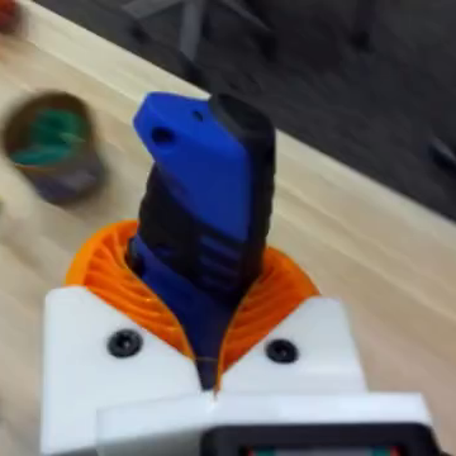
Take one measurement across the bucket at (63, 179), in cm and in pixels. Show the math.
Actual size: about 15.6 cm
Edges: (29, 99), (78, 196)
Apparent size = sqrt((78 - 29)^2 + (196 - 99)^2) = 109 px
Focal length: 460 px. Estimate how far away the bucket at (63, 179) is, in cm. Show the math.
Distance = focal length * actual size / apparent size = 460 * 15.6 / 109 = 65.8 cm
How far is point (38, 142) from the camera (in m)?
0.683
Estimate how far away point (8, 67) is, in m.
0.835
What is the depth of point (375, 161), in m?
1.753
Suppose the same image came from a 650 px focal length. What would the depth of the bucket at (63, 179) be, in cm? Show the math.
Distance = focal length * actual size / apparent size = 650 * 15.6 / 109 = 93.0 cm
